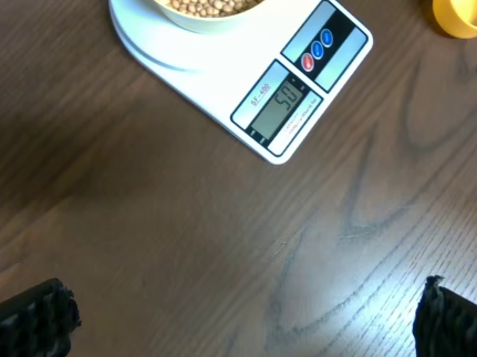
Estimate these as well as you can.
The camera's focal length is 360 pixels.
Only counting the approach direction, the yellow scoop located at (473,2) is forward of the fingertip plane by 0.31 meters.
The left/right displacement of the yellow scoop relative to the tool tip is 0.21 meters to the right.
Centering the claw on the scale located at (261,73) means moving it 0.01 meters to the right and 0.02 meters up.
